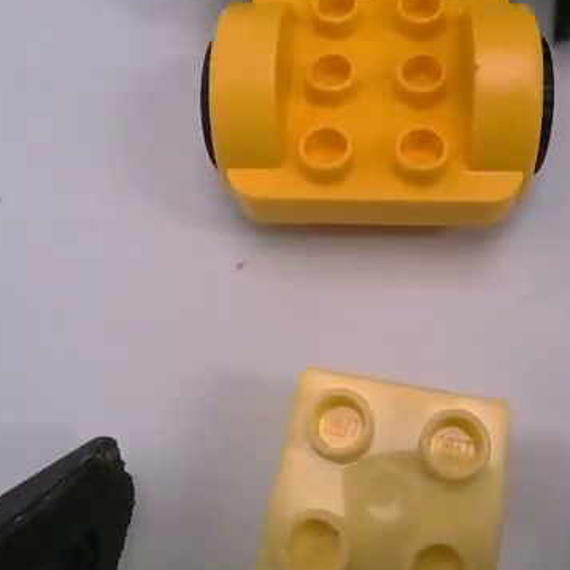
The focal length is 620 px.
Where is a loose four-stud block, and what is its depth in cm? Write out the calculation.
Location: (391, 491)
Endpoints: (272, 496), (503, 519)
Size in pixels = √((503 − 272)² + (519 − 496)²) = 232 px
Real size ≈ 3.2 cm
Distance = focal length × real size ÷ size in pixels = 620 × 3.2 ÷ 232 = 8.6 cm
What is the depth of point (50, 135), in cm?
13.6
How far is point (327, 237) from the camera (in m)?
0.125
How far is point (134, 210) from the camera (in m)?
0.128
